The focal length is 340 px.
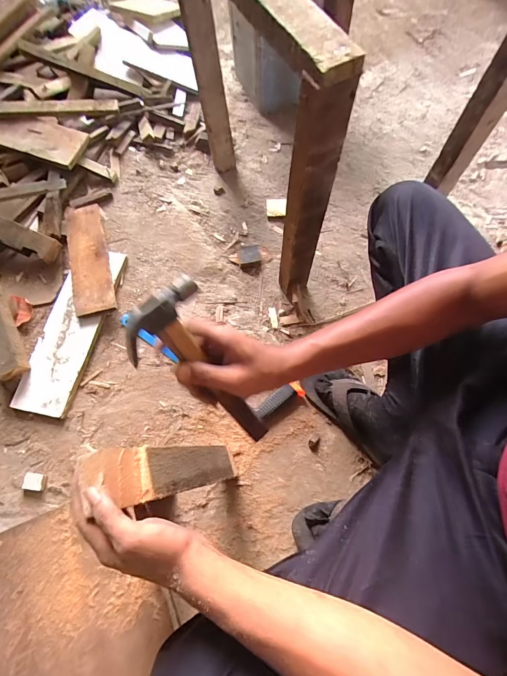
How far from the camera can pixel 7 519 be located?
656 mm

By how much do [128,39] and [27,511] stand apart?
1.355m

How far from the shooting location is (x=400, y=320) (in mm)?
391

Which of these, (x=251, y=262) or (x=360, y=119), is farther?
(x=360, y=119)

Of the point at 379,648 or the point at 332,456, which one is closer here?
the point at 379,648

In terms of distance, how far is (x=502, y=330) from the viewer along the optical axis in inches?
17.19

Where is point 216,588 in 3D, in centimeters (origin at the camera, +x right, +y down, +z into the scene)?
(-3.1, 21.0, 28.5)

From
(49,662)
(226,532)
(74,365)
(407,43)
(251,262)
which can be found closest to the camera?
(49,662)

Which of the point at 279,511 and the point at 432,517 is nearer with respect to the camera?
the point at 432,517

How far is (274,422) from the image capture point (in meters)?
0.700

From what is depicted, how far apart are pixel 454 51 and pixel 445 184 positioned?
2.956 ft

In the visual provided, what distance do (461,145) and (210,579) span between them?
77.8 cm

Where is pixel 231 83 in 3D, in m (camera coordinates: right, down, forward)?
(-0.074, -0.839, 1.121)

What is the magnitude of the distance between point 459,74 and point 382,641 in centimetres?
149.6

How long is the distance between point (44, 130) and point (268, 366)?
3.270ft

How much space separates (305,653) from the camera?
0.852ft

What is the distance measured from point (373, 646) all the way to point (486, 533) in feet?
0.559

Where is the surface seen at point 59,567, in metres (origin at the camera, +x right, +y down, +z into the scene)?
(-0.250, 0.296, 0.437)

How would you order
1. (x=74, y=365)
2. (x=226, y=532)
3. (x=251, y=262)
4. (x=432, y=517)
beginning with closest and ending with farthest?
(x=432, y=517) < (x=226, y=532) < (x=74, y=365) < (x=251, y=262)

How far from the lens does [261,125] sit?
3.470 feet

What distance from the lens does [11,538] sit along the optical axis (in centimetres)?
45.3

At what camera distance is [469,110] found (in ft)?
1.889

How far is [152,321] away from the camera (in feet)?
1.029
